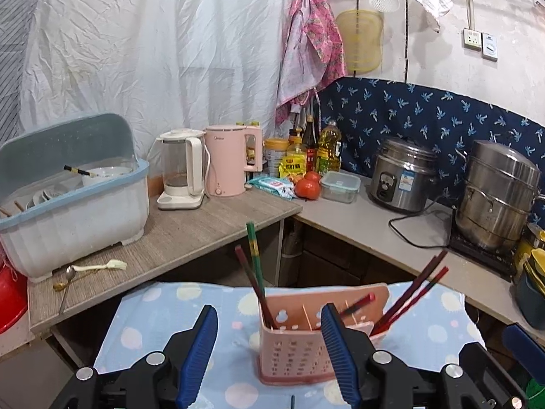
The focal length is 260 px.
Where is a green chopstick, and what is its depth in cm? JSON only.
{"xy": [250, 225], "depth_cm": 29.3}
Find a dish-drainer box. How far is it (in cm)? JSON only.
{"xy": [60, 230], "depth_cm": 39.3}
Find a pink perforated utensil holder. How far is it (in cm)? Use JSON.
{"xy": [293, 355], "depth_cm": 30.9}
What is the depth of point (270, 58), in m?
0.914
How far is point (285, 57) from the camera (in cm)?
96.7
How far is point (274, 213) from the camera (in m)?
0.747
